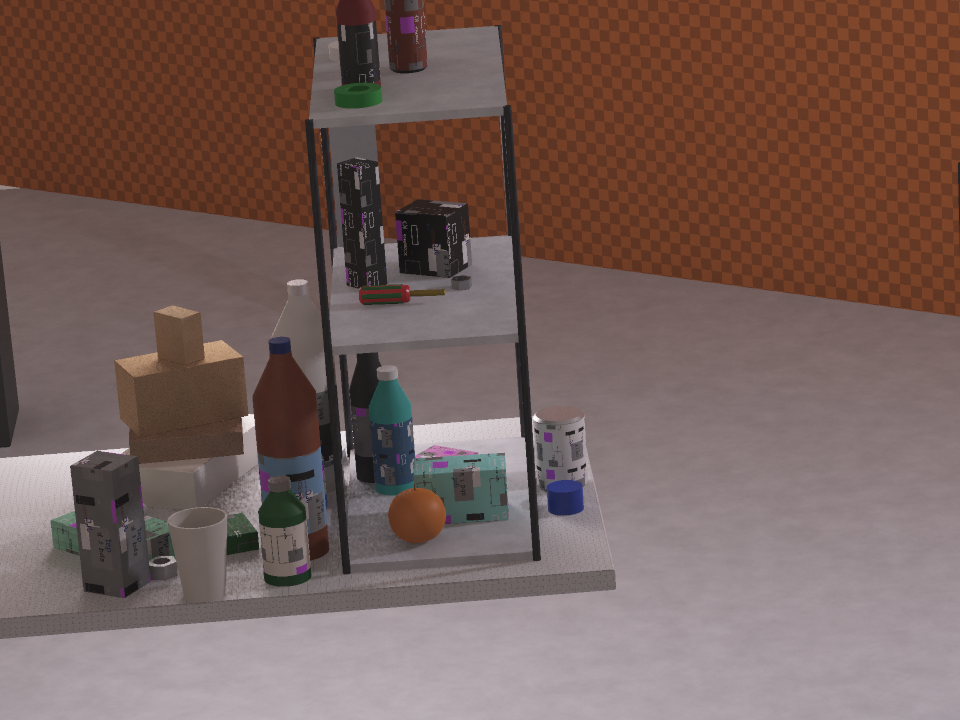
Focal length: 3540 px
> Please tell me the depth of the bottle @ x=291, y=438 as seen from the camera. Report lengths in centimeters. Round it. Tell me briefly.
Maybe 485 cm.
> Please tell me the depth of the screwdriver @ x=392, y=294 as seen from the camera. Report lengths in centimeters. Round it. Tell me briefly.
Maybe 490 cm.
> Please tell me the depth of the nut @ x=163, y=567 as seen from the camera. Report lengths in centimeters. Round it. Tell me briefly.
Maybe 487 cm.
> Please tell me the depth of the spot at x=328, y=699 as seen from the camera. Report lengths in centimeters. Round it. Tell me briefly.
Maybe 609 cm.
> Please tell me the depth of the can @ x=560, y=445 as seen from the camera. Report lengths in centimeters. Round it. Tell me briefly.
Maybe 507 cm.
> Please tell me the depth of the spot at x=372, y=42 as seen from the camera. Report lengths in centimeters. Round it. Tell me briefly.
Maybe 475 cm.
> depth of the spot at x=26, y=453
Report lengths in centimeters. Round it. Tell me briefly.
741 cm.
